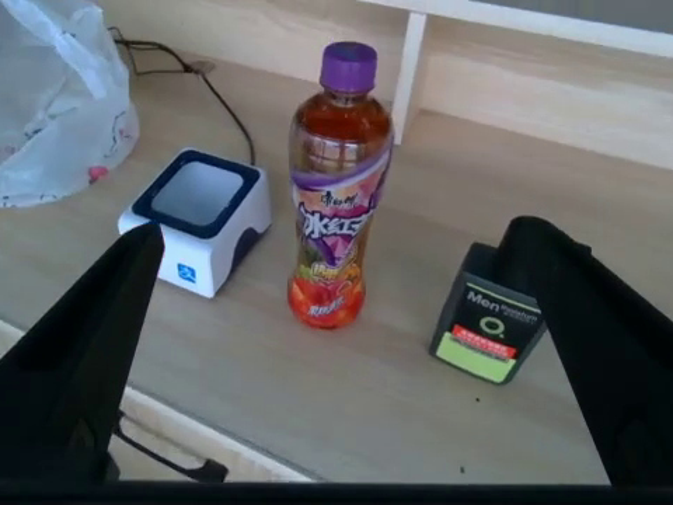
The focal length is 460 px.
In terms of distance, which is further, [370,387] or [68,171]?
[68,171]

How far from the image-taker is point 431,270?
0.43 metres

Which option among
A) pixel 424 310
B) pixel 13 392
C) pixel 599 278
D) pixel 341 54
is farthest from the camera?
pixel 424 310

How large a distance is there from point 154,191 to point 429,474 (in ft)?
1.00

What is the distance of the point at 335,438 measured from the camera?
0.31 meters

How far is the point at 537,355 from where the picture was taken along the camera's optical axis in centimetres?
37.2

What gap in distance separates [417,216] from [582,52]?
0.26 m

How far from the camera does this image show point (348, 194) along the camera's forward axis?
26.8 centimetres

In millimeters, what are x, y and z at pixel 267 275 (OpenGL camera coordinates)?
(-62, -21, -405)

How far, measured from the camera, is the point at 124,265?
0.309 ft

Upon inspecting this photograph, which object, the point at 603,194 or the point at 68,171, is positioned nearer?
the point at 68,171

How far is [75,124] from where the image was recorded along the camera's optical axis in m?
0.44

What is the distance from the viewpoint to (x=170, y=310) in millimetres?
371

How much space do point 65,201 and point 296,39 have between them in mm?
372

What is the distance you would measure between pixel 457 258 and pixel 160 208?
0.27 meters

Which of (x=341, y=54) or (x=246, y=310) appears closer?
(x=341, y=54)

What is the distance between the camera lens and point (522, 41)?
0.53 m

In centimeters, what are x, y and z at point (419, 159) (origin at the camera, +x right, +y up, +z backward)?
(10.0, 11.2, -55.6)

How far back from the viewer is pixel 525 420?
0.33 metres

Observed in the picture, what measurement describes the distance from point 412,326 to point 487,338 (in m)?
0.08

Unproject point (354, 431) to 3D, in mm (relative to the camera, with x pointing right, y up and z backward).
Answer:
(12, -123, -316)

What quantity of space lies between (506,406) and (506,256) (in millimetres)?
126

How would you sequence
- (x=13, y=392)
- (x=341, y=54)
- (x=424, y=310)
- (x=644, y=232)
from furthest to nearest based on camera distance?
1. (x=644, y=232)
2. (x=424, y=310)
3. (x=341, y=54)
4. (x=13, y=392)
